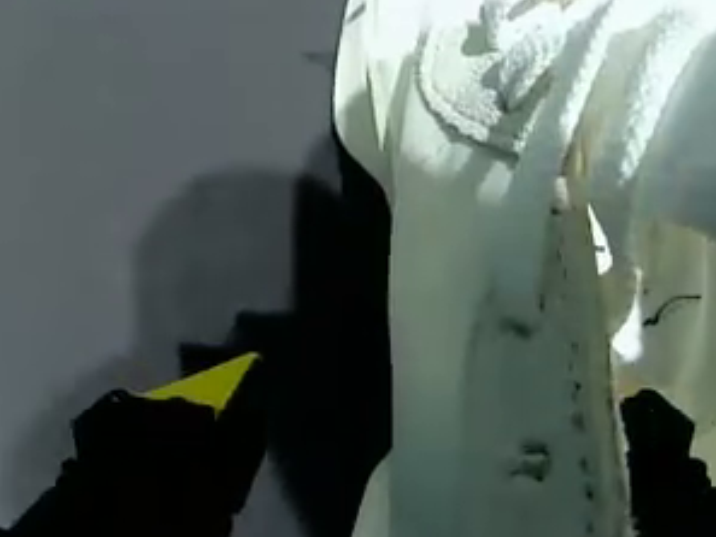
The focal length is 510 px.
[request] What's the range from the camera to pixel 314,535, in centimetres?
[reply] Approximately 15.9 cm.
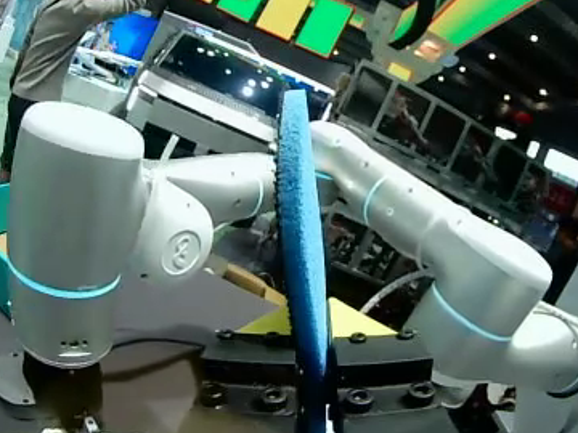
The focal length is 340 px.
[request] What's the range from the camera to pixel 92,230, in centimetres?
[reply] Approximately 18.9 cm.
